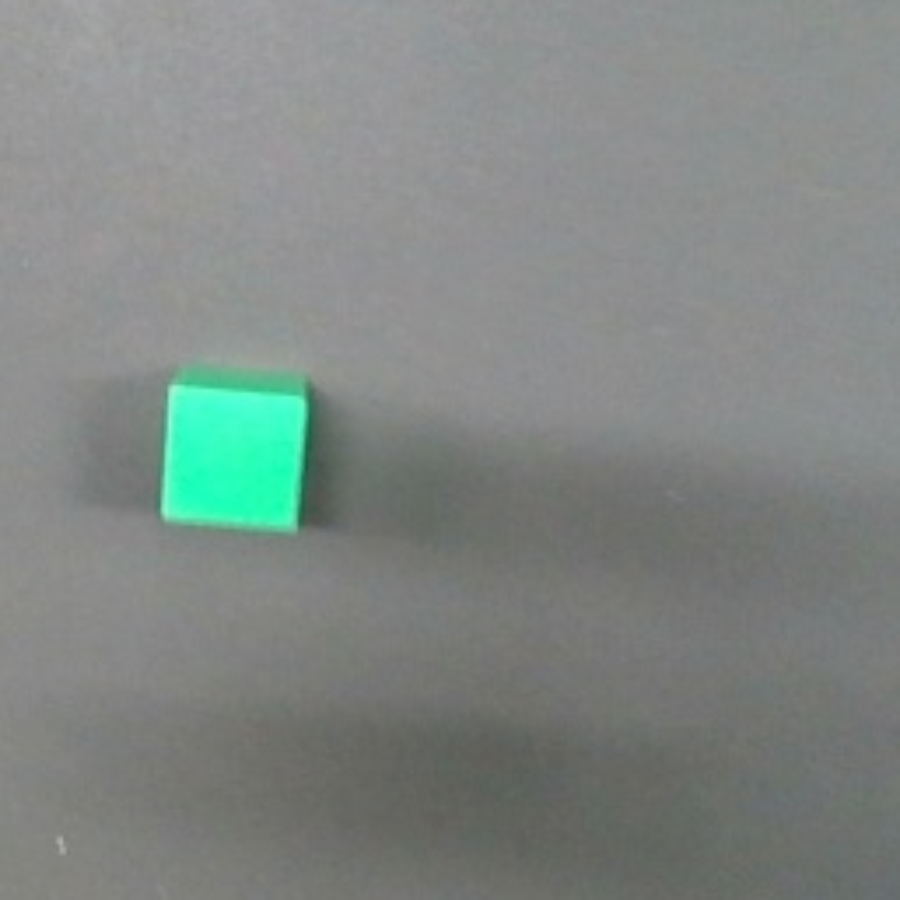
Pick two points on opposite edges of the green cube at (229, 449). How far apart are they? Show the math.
Real size ≈ 3.8 cm
Edge pixels: (164, 444), (310, 457)
Apparent size = sqrt((310 - 164)^2 + (457 - 444)^2) = 147 px
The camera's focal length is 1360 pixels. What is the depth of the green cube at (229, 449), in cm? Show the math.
Depth = focal length * real size / apparent size = 1360 * 3.8 / 147 = 35.2 cm
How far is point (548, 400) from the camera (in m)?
0.376
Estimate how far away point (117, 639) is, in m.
0.398
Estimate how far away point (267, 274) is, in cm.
36.9
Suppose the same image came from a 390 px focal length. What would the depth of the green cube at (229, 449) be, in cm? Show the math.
Depth = focal length * real size / apparent size = 390 * 3.8 / 147 = 10.1 cm
